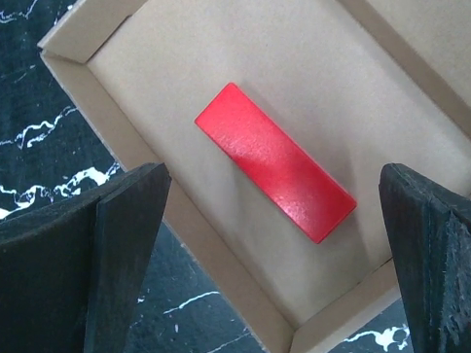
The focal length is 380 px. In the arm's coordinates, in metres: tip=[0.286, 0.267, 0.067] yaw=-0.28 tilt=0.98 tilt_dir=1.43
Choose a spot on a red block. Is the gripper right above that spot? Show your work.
Red block: pixel (268, 156)
Where the gripper would land: (287, 169)
Gap right in the image ≈ -0.009 m
Gap up in the image ≈ 0.007 m
Image right, in the arm's axes = (cos(yaw), sin(yaw)) = (cos(-0.28), sin(-0.28)) = (0.961, -0.276)
Image up, in the arm's axes = (-sin(yaw), cos(yaw)) = (0.276, 0.961)
Move = gap right × image right + gap up × image up = -0.009 × (0.961, -0.276) + 0.007 × (0.276, 0.961) = (-0.007, 0.009) m
Target = tip + move = (0.286, 0.267) + (-0.007, 0.009) = (0.279, 0.276) m
Distance to move = √((-0.007)² + 0.009²) = 0.011 m
Lined up (within 0.02 m)? 0.011 < 0.02, so yes
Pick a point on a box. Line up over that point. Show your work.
Box: pixel (207, 5)
Where the gripper would land: (287, 169)
Gap right in the image ≈ -0.047 m
Gap up in the image ≈ 0.090 m
Image right, in the arm's axes = (cos(yaw), sin(yaw)) = (cos(-0.28), sin(-0.28)) = (0.961, -0.276)
Image up, in the arm's axes = (-sin(yaw), cos(yaw)) = (0.276, 0.961)
Move = gap right × image right + gap up × image up = -0.047 × (0.961, -0.276) + 0.090 × (0.276, 0.961) = (-0.020, 0.099) m
Target = tip + move = (0.286, 0.267) + (-0.020, 0.099) = (0.266, 0.366) m
Distance to move = √((-0.020)² + 0.099²) = 0.101 m
Lined up to begin with (within 0.02 m)? 0.101 ≥ 0.02, so no
